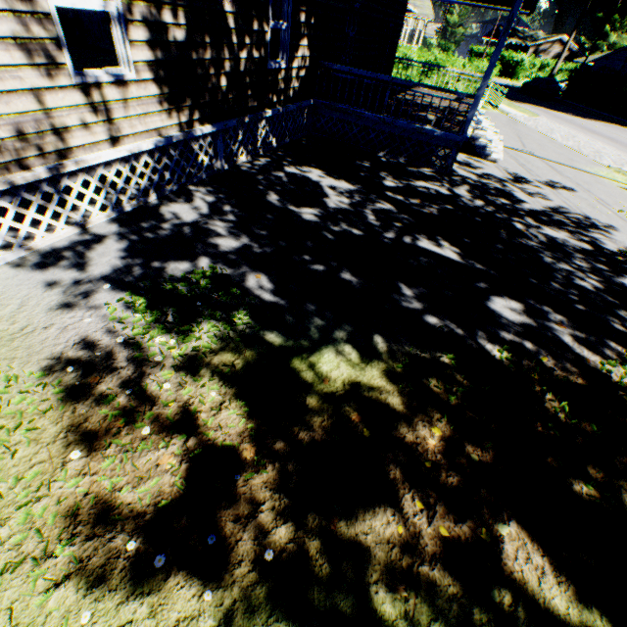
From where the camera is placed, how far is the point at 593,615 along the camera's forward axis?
8.02 ft

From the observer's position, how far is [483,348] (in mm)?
4445

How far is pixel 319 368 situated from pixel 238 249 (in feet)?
9.00

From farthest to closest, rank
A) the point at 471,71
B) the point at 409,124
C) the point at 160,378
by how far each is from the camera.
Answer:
the point at 471,71 → the point at 409,124 → the point at 160,378

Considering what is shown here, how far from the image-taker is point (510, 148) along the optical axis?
13992 millimetres

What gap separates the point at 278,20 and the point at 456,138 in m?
6.43

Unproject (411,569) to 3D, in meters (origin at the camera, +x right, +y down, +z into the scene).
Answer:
(0.78, 2.04, 2.50)

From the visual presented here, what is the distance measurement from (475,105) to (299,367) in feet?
30.7

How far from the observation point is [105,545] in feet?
7.70

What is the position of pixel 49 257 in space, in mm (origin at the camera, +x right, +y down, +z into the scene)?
(-3852, -822, 4574)

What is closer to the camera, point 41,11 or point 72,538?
point 72,538

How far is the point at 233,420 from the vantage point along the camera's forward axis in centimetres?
318

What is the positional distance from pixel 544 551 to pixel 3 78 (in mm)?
7360

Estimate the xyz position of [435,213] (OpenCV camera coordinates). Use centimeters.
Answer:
(298, -245, 766)

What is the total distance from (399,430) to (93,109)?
6017mm

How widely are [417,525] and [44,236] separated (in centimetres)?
634

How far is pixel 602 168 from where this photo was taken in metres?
13.7

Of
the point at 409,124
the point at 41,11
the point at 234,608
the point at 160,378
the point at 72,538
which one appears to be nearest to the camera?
the point at 234,608

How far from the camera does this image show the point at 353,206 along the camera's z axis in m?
7.29

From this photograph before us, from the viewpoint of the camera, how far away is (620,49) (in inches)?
1563

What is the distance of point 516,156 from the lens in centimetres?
1307

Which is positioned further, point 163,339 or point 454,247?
point 454,247

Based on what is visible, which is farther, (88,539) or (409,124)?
(409,124)
